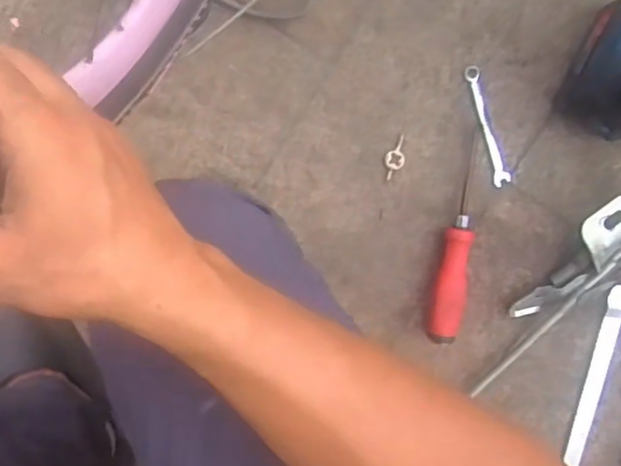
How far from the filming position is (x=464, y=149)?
61.5 centimetres

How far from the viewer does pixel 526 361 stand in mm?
633

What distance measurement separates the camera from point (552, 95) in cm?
59.9

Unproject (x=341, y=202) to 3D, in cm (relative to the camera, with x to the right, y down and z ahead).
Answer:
(2.9, -2.9, 62.6)

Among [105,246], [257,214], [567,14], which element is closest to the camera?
[105,246]

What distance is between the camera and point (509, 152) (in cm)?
61.3

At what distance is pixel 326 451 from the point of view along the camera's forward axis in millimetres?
273

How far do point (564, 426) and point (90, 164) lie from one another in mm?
554

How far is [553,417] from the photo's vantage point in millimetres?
637

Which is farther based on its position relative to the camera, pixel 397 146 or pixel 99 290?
pixel 397 146

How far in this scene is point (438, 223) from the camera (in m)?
0.624

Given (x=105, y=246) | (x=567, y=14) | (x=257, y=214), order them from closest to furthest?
(x=105, y=246)
(x=257, y=214)
(x=567, y=14)

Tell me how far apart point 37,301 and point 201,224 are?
0.182 m

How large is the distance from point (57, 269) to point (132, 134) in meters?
0.401

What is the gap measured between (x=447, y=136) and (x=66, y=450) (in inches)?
17.26

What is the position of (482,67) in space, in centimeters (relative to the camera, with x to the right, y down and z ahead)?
(15.9, -15.3, 60.7)

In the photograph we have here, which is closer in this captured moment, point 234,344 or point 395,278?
point 234,344

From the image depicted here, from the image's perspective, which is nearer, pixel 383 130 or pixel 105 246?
pixel 105 246

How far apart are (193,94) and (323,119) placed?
4.90 inches

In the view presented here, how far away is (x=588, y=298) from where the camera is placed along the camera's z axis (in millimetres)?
603

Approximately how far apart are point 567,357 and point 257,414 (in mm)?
445

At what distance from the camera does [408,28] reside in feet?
1.973

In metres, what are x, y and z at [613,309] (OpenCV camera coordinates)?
(0.286, 0.073, 0.614)
